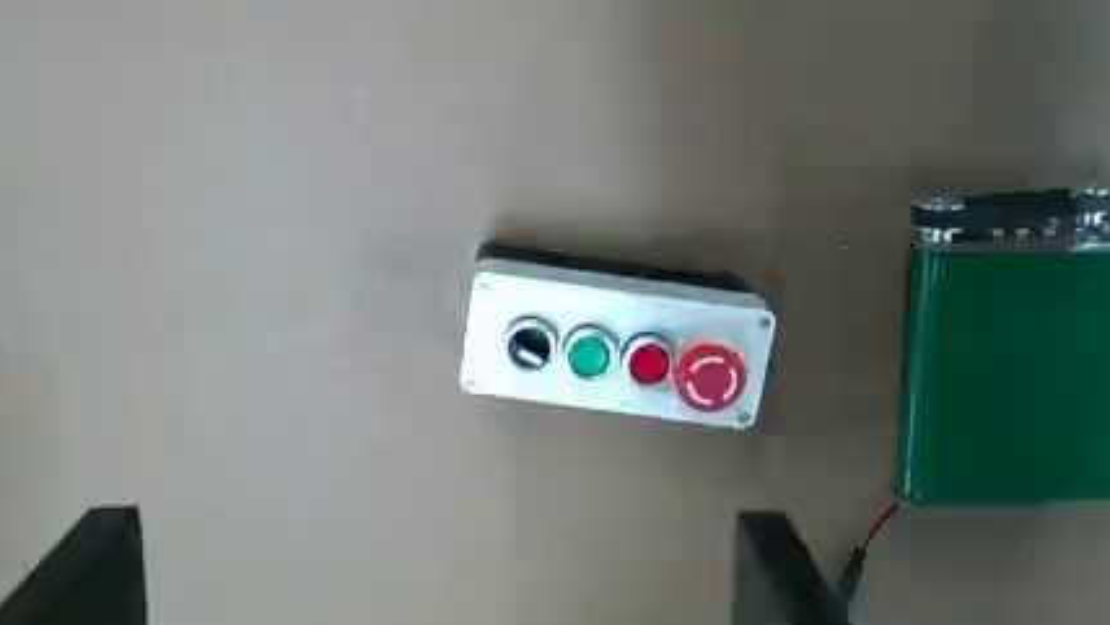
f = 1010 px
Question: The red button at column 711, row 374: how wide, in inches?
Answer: Just about 1.5 in.

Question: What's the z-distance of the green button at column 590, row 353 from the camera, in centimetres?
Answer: Maybe 55.4 cm.

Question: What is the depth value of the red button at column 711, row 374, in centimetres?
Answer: It's about 54.4 cm away.

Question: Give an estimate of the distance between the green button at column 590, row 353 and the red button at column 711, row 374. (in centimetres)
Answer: About 6.6 cm, straight-line.

